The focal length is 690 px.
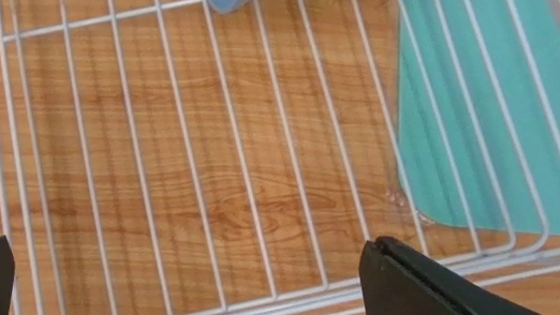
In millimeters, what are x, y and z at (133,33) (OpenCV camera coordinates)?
(-98, -82, 452)

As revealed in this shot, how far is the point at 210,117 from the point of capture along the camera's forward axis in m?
0.441

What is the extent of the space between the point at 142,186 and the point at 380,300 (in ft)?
1.004

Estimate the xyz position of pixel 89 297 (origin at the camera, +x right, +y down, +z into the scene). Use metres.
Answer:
(-0.115, 0.084, 0.403)

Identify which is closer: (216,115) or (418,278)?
(418,278)

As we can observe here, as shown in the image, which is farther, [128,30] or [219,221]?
[128,30]

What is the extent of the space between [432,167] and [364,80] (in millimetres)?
70

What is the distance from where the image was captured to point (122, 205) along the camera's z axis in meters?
0.420

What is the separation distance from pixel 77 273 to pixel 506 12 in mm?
322

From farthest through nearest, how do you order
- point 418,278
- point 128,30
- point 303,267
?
point 128,30, point 303,267, point 418,278

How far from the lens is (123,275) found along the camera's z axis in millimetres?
409

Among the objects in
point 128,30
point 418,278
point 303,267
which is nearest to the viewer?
point 418,278

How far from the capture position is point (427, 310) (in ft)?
0.363

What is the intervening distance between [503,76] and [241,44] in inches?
6.60

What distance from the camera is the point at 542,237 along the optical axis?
1.425 ft

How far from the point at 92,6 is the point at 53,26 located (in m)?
0.030

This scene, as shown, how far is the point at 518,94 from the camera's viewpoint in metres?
0.460

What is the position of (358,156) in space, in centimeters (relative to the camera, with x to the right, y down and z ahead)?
(4.7, 0.0, 44.2)

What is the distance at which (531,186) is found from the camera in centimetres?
44.3

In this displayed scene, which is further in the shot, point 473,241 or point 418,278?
point 473,241

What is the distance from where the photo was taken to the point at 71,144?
428mm

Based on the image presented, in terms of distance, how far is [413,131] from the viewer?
448 millimetres

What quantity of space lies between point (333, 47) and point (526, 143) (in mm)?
133
